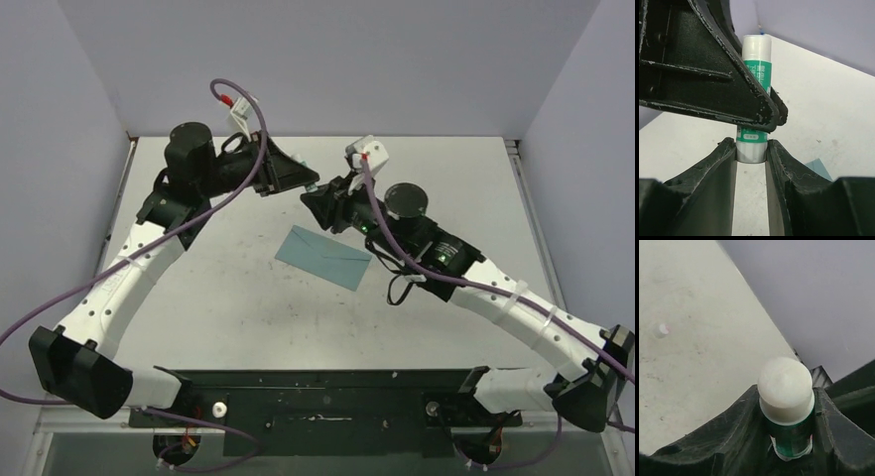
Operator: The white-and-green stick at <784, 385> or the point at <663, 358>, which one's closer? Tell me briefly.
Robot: Closer: the white-and-green stick at <784, 385>
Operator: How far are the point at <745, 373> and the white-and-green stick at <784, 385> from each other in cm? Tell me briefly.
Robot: My estimate is 58.5 centimeters.
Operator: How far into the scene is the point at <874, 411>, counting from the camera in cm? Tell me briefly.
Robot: Around 18.5 centimeters.
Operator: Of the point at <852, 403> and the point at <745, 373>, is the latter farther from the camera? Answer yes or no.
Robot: yes
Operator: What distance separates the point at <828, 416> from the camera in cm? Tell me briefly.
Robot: I'd estimate 10.1 centimeters.
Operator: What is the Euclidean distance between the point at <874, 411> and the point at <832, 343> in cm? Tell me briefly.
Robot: That's roughly 67.4 centimeters.
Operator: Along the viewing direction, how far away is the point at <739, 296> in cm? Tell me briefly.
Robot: Around 76.5 centimeters.
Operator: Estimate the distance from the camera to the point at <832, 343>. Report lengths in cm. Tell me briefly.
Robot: It's 84.1 centimeters away.
